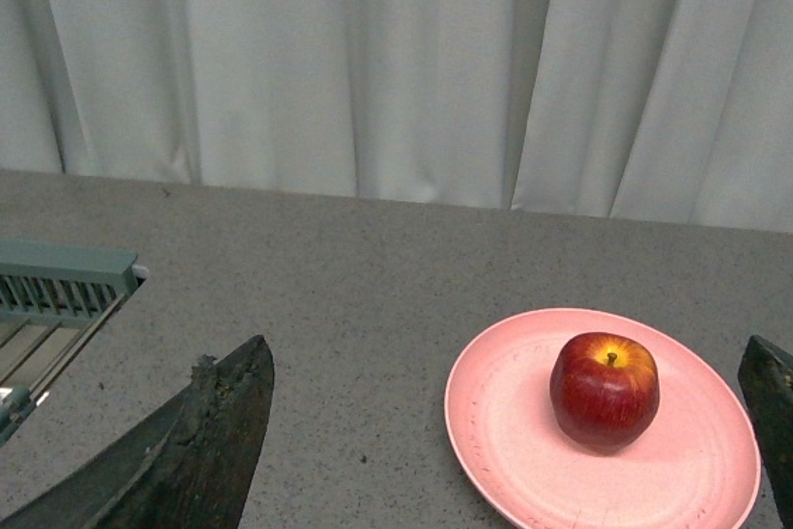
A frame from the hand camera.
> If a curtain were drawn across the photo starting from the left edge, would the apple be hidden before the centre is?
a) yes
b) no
b) no
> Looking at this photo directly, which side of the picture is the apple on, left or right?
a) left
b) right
b) right
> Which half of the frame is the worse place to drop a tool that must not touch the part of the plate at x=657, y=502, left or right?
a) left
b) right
b) right
